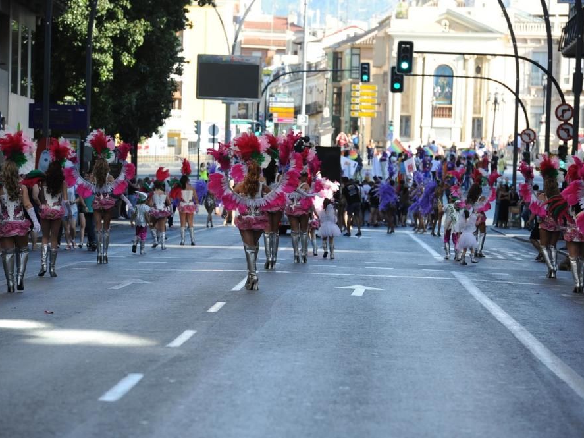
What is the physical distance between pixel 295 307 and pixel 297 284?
3.59 metres

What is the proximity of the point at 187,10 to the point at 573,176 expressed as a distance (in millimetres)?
35386

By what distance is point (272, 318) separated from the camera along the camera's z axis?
14475 millimetres

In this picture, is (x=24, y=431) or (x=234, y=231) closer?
(x=24, y=431)

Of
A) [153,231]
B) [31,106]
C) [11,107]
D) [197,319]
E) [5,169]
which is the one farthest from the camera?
[11,107]

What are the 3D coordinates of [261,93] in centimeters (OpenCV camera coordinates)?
(-161, -669, 6730)

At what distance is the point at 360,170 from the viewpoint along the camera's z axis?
66042 mm

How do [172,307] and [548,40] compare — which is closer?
[172,307]

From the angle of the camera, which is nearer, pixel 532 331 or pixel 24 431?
pixel 24 431

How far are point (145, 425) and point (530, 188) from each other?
59.3ft

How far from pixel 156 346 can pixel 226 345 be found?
69 cm

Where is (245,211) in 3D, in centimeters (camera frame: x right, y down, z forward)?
(-68, -11, 1853)

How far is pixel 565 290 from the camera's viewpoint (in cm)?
2088

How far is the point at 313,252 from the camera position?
1130 inches

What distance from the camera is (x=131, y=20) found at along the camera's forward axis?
46096mm

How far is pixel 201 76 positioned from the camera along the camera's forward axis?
2702 inches

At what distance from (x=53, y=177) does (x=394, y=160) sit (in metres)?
46.6

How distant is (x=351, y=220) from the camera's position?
40.3 m

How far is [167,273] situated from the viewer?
841 inches

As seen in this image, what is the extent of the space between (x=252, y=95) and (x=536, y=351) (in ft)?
186

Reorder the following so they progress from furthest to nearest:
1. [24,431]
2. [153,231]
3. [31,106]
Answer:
1. [31,106]
2. [153,231]
3. [24,431]

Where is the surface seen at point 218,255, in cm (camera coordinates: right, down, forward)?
(-157, 78, 2688)

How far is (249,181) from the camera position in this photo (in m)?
18.7
